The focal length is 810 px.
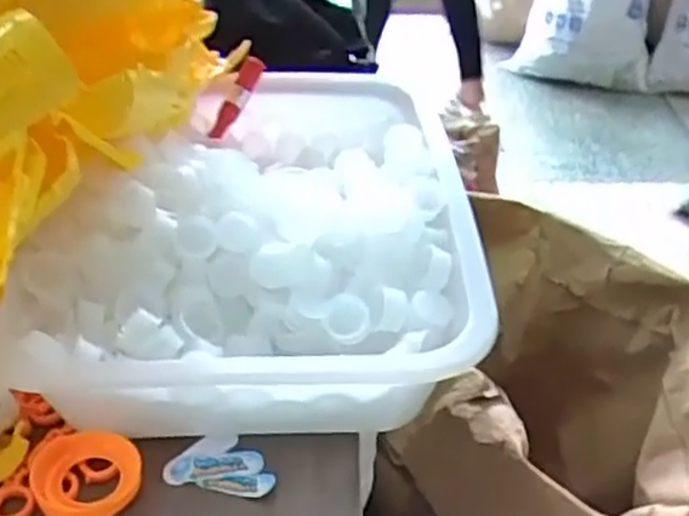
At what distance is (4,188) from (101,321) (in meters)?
0.096

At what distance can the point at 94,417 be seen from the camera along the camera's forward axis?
0.470 metres

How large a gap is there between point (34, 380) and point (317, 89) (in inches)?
15.22

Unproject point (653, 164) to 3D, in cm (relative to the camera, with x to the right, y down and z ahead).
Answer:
(77.1, -23.4, 204.3)

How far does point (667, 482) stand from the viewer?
0.671 m

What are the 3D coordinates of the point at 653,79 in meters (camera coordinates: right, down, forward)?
(0.862, -0.499, 2.291)

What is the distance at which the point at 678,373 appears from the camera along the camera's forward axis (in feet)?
2.302

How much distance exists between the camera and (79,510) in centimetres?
43.9

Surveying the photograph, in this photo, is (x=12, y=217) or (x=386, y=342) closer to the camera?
(x=12, y=217)

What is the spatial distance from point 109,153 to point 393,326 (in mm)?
215

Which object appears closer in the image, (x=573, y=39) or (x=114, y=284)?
(x=114, y=284)

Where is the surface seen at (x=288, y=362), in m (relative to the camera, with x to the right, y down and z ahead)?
(-0.030, 0.055, 0.425)

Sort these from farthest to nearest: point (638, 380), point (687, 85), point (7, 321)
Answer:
1. point (687, 85)
2. point (638, 380)
3. point (7, 321)

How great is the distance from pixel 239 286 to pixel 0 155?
0.162 metres

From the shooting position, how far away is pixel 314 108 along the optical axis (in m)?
0.715

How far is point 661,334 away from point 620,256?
8.4 centimetres

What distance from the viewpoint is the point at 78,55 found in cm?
65.1

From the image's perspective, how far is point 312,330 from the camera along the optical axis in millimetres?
509

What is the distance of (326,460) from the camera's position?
0.490 meters

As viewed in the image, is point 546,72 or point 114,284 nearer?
point 114,284

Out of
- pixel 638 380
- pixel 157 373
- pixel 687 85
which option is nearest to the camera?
pixel 157 373

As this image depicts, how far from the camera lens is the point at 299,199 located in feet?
1.824

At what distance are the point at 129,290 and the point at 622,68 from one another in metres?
2.071
